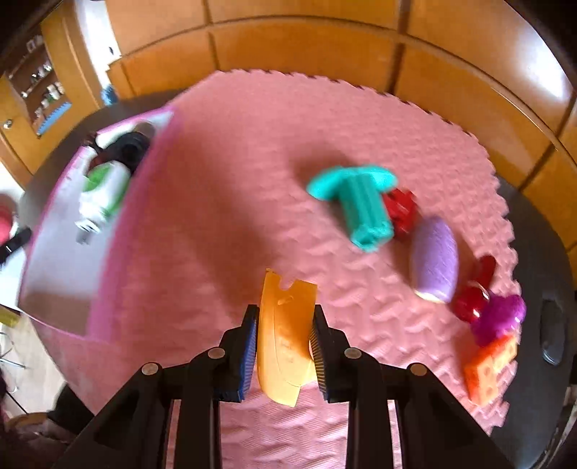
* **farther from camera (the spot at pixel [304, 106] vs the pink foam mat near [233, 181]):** the spot at pixel [304, 106]
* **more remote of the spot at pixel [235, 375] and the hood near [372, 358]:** not in this picture
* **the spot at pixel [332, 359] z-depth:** 75 mm
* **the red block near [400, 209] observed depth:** 175 mm
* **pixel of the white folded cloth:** no white folded cloth visible
